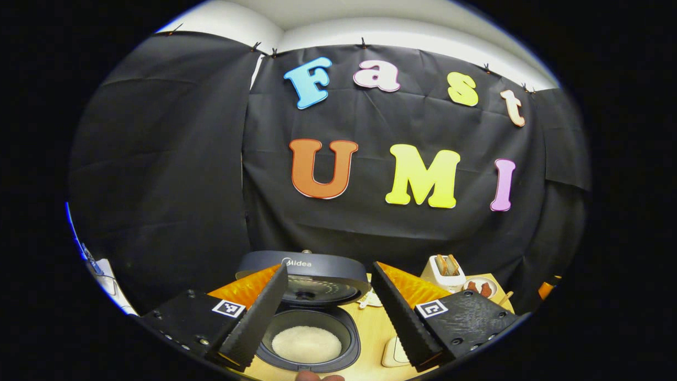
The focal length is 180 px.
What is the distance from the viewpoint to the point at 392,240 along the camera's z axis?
0.726 meters

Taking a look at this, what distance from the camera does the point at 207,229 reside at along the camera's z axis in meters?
0.630

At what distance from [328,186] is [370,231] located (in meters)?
0.292

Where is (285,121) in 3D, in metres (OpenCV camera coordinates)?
(-0.251, -0.379, 0.761)

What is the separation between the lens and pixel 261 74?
71.3 cm

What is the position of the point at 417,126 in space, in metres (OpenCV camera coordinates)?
(0.350, -0.319, 0.676)

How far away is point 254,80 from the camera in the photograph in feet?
2.328

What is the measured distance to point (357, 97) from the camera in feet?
2.311

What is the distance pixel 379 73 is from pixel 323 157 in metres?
0.552

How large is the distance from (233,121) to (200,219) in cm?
54.1

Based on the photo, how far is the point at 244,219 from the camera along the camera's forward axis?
0.811m

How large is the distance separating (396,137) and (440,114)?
25.6 cm

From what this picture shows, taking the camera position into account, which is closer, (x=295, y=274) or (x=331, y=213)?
(x=295, y=274)

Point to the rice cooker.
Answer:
[352,328]

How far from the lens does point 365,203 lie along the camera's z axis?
75.4 cm

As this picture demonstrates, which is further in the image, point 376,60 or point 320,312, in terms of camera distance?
point 376,60

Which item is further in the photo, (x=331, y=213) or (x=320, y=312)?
(x=331, y=213)

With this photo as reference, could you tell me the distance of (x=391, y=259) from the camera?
2.427ft
